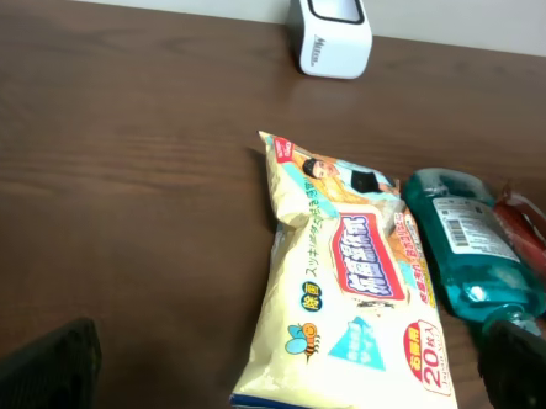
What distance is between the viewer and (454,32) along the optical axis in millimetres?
659

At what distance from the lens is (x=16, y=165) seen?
0.977 feet

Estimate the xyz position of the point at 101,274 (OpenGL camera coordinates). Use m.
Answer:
(-0.105, -0.043, -0.250)

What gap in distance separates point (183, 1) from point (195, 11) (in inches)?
0.80

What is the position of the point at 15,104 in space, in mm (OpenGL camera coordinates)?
(-219, 86, -345)

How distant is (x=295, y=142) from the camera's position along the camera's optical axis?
15.21 inches

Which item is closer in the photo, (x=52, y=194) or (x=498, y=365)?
(x=498, y=365)

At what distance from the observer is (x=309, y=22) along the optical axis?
447 millimetres

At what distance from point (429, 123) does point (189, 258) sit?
33.7 centimetres

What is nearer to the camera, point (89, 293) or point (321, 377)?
point (321, 377)

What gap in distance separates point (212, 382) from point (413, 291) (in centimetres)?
12.6

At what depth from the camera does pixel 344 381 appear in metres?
0.19

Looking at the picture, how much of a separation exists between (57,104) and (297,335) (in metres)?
0.30

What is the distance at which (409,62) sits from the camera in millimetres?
584

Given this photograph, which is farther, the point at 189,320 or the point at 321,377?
the point at 189,320

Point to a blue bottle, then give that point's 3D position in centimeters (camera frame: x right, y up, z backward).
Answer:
[470,242], at (14.0, -2.7, -27.9)

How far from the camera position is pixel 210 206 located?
0.31m

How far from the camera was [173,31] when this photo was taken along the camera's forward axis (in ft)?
1.64
